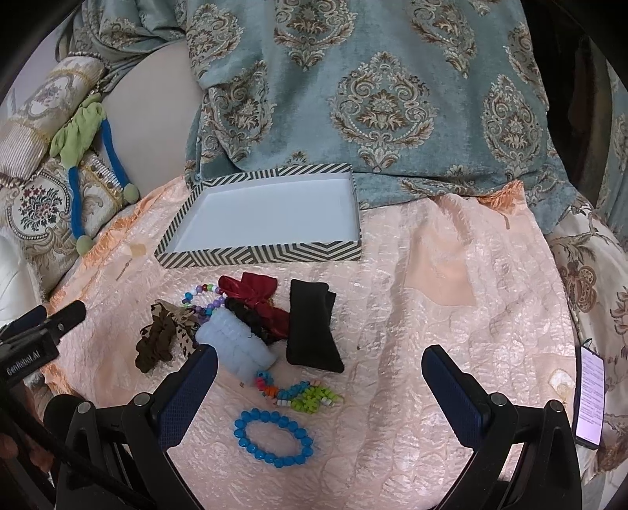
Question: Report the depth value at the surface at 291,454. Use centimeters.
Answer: 16.7

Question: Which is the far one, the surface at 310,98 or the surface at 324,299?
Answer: surface at 310,98

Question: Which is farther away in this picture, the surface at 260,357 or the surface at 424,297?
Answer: surface at 424,297

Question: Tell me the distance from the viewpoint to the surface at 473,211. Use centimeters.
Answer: 33.8

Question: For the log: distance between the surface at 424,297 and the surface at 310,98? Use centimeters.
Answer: 43.8

